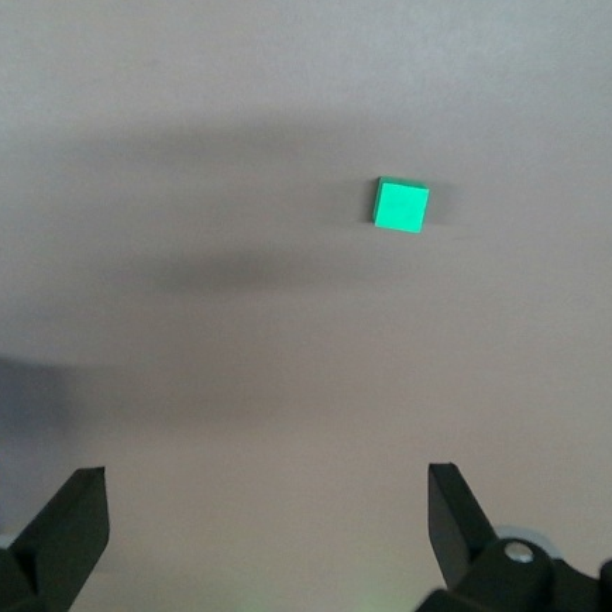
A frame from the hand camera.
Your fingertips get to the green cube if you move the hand 89 mm right, 83 mm up and 276 mm forward.
